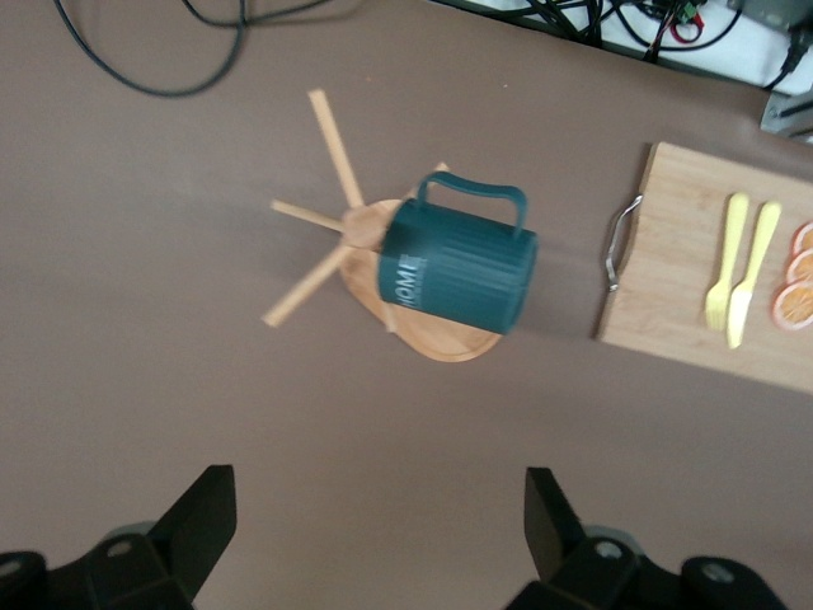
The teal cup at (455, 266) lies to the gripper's right.
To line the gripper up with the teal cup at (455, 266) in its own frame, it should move 4.0cm right and 7.7cm up.
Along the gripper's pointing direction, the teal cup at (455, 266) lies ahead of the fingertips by 16.9cm.
